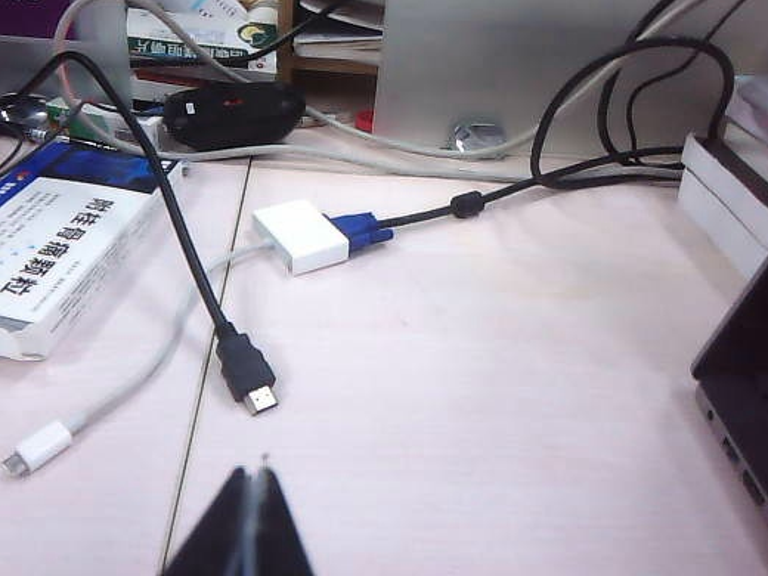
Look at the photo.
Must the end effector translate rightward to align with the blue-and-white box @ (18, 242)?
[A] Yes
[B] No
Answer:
[B]
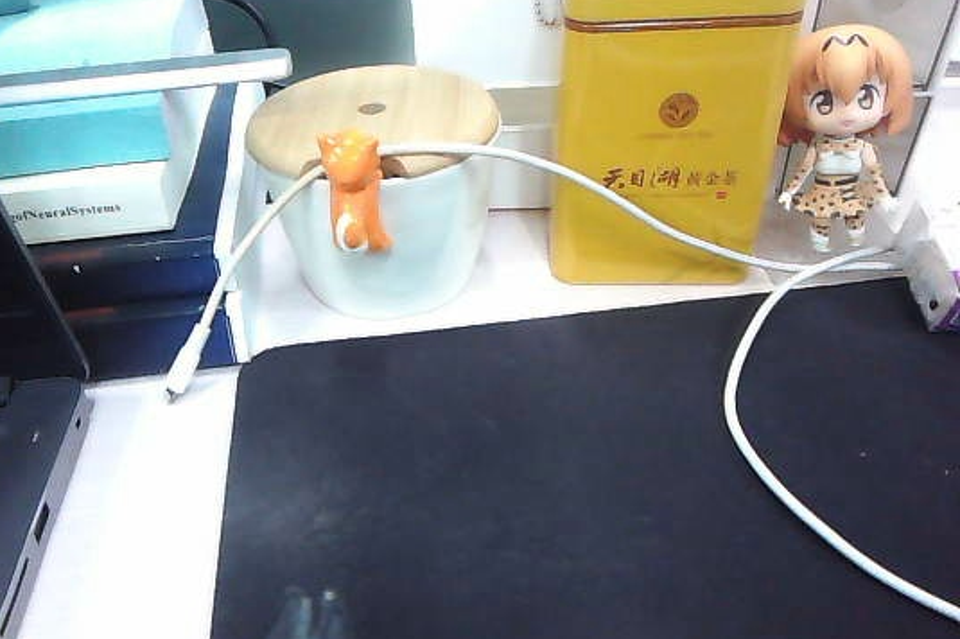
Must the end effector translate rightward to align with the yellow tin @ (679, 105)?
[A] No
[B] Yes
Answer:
[B]
